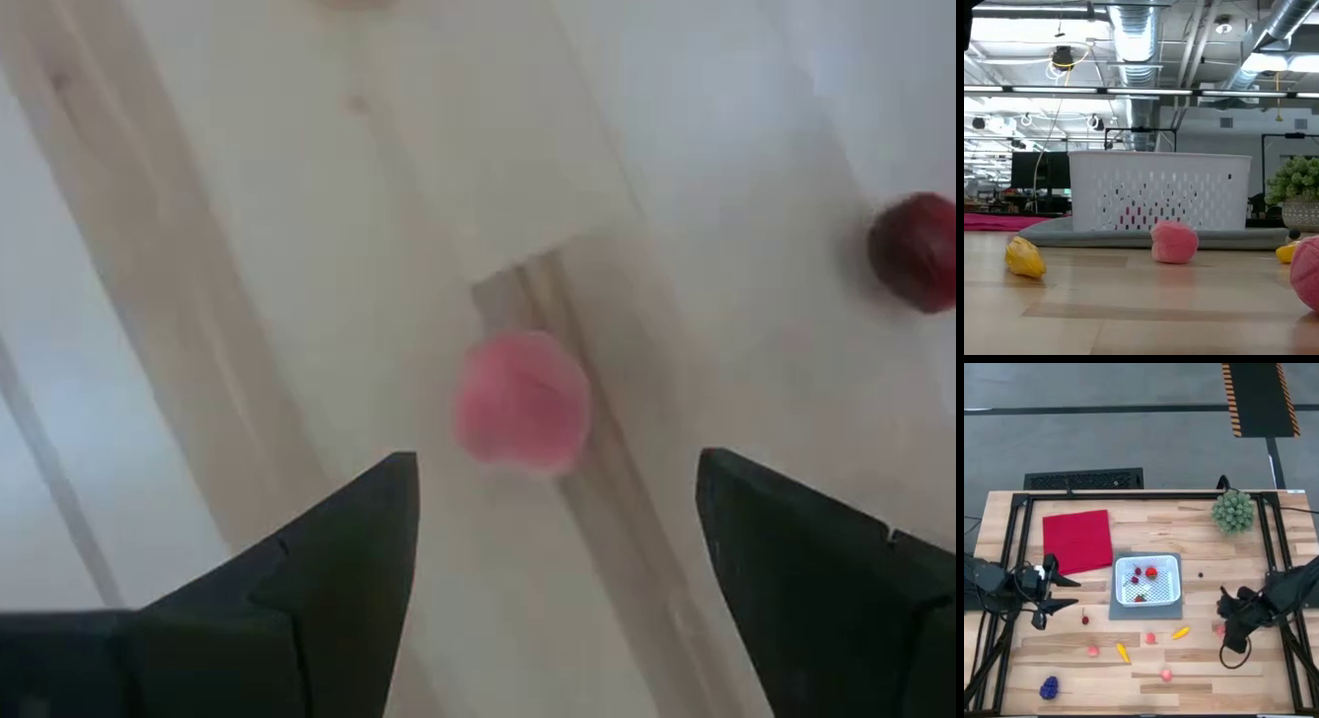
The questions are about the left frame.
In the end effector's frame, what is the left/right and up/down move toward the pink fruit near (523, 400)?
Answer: Left: 0.2 in and up: 0.0 in.
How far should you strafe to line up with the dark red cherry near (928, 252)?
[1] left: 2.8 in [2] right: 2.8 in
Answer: 2
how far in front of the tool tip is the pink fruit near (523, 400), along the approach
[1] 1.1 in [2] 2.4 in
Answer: 1
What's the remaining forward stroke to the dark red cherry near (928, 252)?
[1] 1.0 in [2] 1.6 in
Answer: 1
